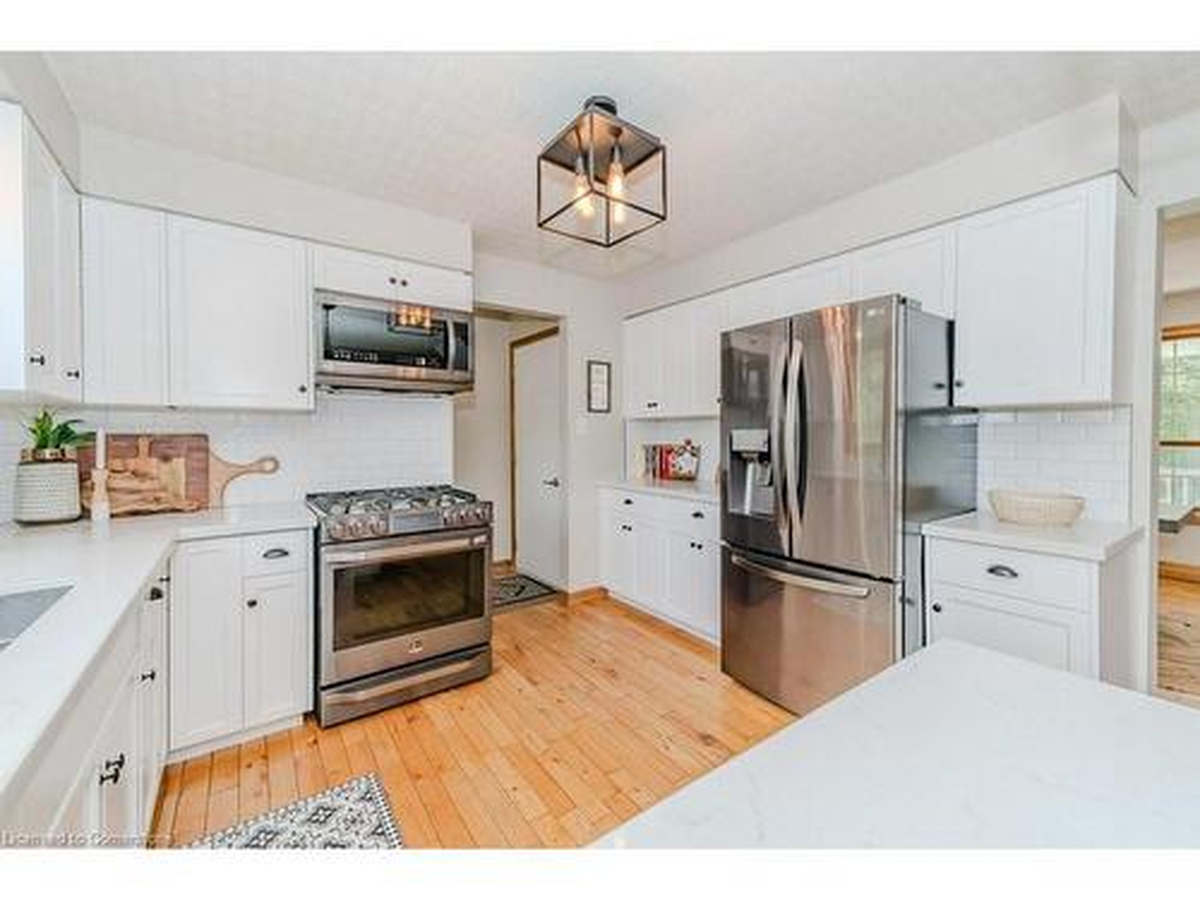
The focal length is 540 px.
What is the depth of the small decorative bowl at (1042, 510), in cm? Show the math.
Edge pixels: (989, 505), (1082, 511)
True span ≈ 36.8 cm
Span in the image = √((1082 − 989)² + (511 − 505)²) = 93 px
Distance from the camera = focal length × true span ÷ span in the image = 540 × 36.8 ÷ 93 = 213.7 cm
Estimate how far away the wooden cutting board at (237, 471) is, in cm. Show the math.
Edge pixels: (209, 469), (279, 469)
True span ≈ 33.8 cm
Span in the image = 279 − 209 = 70 px
Distance from the camera = focal length × true span ÷ span in the image = 540 × 33.8 ÷ 70 = 260.7 cm
